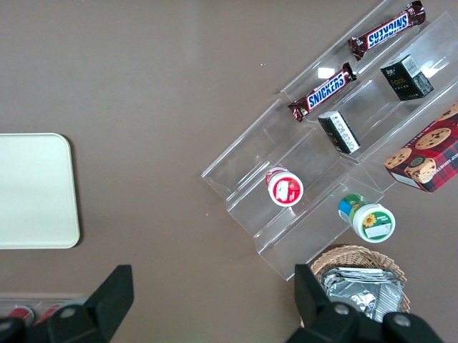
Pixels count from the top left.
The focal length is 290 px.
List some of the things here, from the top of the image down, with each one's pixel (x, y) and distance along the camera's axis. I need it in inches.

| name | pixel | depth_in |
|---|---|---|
| brown chocolate bar | [300, 108] | 20.2 |
| small black box | [335, 126] | 16.6 |
| white jar with green lid | [374, 223] | 14.7 |
| clear plastic container | [285, 238] | 21.2 |
| wicker basket | [352, 256] | 24.6 |

